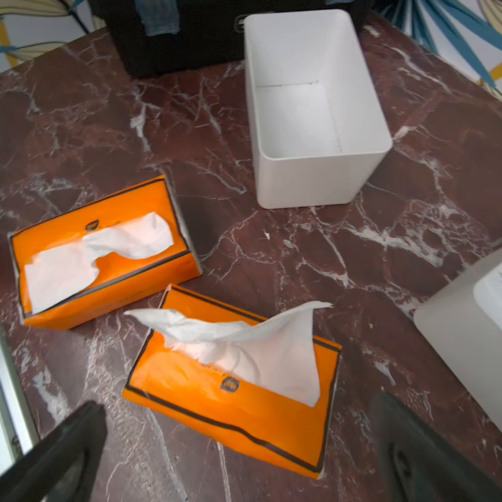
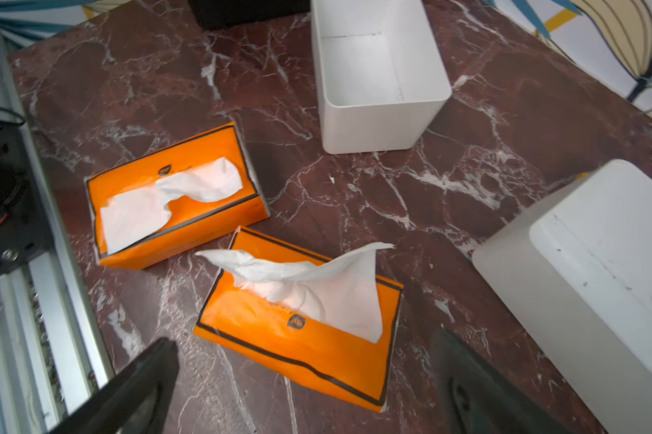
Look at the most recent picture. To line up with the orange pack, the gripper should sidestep left.
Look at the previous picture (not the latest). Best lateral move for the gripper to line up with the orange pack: left.
